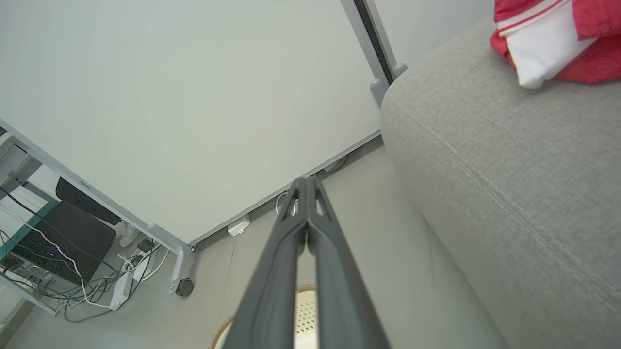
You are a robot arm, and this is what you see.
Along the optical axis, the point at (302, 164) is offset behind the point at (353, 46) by 19.1 cm.
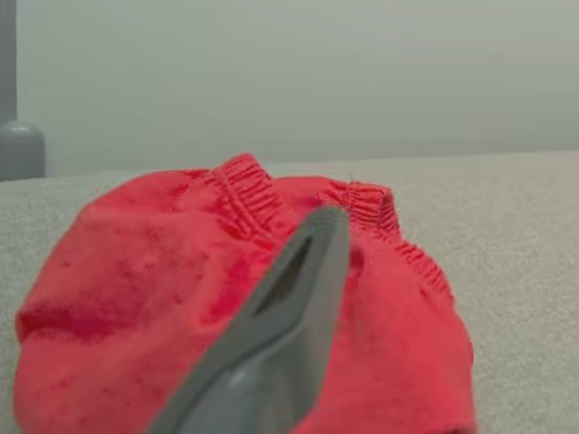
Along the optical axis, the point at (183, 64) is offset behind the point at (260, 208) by 46.1 cm.
